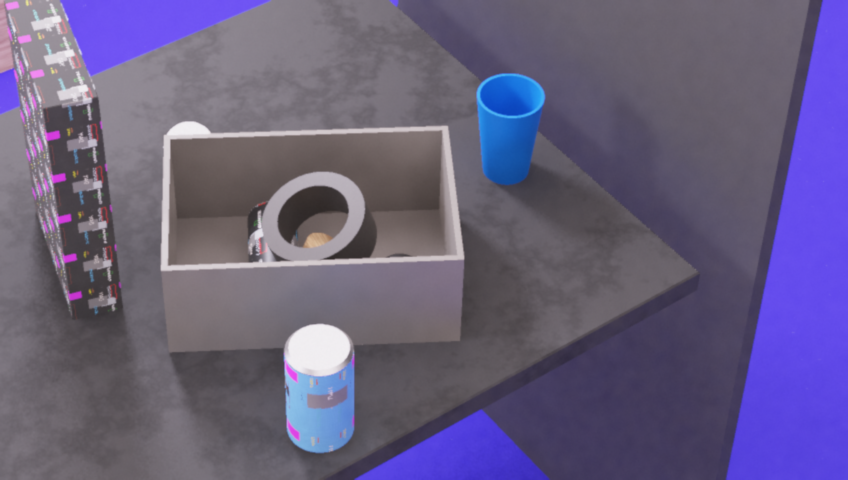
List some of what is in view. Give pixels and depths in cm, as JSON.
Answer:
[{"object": "box", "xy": [65, 154], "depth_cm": 197.7}]

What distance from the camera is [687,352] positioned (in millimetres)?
2450

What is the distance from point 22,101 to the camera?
2.101m

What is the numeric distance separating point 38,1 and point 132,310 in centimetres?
33.7

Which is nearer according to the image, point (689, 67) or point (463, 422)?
point (689, 67)

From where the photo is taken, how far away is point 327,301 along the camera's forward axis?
2.070 meters

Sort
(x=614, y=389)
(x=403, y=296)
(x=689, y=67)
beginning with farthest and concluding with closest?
(x=614, y=389)
(x=689, y=67)
(x=403, y=296)

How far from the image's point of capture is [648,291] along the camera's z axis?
218.3 cm

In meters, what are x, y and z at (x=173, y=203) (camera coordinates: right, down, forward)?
(-0.266, -0.039, 2.179)

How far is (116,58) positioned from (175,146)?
1404 millimetres

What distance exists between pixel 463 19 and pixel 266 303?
63.7 centimetres

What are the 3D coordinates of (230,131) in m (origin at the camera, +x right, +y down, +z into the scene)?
(-0.222, -0.124, 2.349)

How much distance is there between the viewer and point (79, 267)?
82.11 inches

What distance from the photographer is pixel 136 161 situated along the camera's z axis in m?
2.309

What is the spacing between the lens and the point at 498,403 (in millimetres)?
2931

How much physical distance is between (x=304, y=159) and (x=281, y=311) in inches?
7.81

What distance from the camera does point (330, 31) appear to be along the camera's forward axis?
2.481 meters

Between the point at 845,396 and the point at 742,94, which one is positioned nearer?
the point at 742,94
